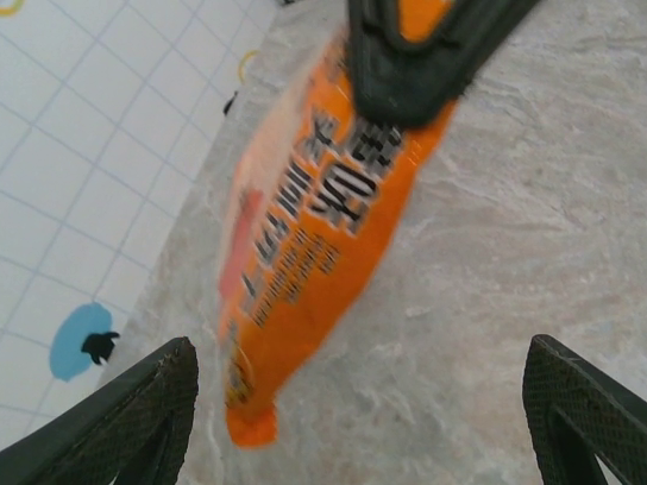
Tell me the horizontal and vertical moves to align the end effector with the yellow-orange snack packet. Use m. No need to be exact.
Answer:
left 0.01 and up 0.04
